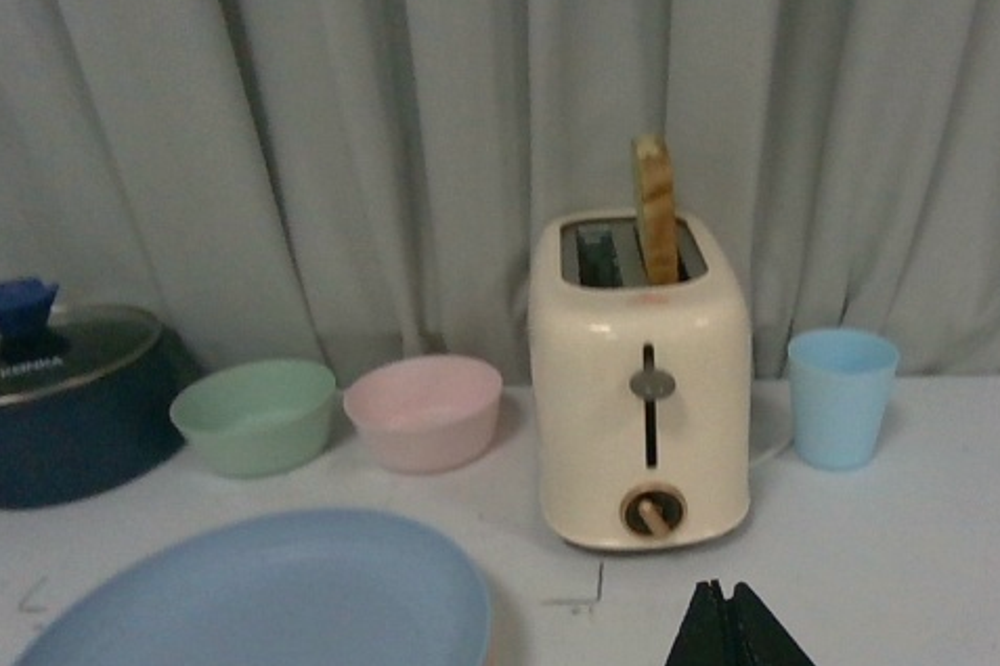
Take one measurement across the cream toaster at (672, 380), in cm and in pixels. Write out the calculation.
Physical size ≈ 12.5 cm
Opposite edges: (533, 380), (749, 380)
Size in the image = 749 − 533 = 216 px
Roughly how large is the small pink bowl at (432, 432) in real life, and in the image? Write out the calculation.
Physical size ≈ 11.3 cm
Opposite edges: (346, 413), (497, 413)
Size in the image = 497 − 346 = 151 px
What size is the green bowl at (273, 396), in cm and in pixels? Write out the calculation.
Physical size ≈ 11.5 cm
Opposite edges: (172, 418), (332, 418)
Size in the image = 332 − 172 = 160 px
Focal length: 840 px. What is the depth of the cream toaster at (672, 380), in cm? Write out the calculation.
Distance = focal length × physical size / size in the image = 840 × 12.5 / 216 = 48.6 cm
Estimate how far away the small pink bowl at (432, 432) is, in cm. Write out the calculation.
Distance = focal length × physical size / size in the image = 840 × 11.3 / 151 = 62.9 cm
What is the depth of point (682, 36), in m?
0.56
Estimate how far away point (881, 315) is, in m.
0.68
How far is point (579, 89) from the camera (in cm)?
58.9
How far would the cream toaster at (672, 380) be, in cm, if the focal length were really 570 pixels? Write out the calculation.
Distance = focal length × physical size / size in the image = 570 × 12.5 / 216 = 33.0 cm
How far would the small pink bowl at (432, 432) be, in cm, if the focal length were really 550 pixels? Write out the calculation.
Distance = focal length × physical size / size in the image = 550 × 11.3 / 151 = 41.2 cm
